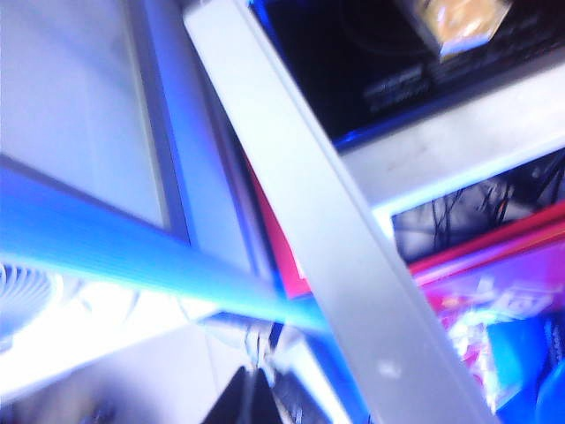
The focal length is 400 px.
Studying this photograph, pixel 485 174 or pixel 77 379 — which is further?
pixel 77 379

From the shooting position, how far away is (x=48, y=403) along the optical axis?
5.234 ft

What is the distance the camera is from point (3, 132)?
253 millimetres

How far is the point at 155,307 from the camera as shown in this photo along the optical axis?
526 millimetres

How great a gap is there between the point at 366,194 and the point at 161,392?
1.351m

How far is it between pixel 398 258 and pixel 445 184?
306 mm

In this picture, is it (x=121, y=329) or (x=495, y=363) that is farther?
(x=495, y=363)

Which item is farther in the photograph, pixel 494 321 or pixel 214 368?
pixel 214 368

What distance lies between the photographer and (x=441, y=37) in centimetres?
37.7

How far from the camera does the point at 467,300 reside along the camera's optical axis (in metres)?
0.661

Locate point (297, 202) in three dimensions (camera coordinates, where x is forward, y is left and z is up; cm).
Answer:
(16.0, -0.3, 0.4)

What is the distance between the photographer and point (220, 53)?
0.199 metres

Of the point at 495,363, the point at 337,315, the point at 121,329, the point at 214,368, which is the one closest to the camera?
the point at 337,315

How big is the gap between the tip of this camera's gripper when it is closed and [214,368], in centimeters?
143.8

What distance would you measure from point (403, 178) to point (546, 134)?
143 millimetres

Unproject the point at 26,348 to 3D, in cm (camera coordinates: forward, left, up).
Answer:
(55.3, 36.2, -18.6)

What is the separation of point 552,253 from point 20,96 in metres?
0.676

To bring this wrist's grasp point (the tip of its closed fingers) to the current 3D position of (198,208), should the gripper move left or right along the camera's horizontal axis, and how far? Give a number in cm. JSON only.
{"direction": "left", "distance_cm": 9.3}

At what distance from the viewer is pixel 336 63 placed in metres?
0.438

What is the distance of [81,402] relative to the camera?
155.7cm

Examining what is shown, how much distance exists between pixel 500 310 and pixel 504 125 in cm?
41.7

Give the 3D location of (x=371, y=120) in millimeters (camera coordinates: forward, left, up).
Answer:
(405, -82, 93)

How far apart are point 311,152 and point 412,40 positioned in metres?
0.327

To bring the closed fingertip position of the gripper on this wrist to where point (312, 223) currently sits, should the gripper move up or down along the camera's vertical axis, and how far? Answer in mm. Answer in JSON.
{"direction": "up", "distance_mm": 34}

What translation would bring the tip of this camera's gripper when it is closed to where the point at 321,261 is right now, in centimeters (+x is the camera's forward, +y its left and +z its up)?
(5.5, -2.1, 2.0)

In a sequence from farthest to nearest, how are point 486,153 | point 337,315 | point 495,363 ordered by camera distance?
1. point 495,363
2. point 486,153
3. point 337,315

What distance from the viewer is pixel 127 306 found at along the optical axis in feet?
1.685
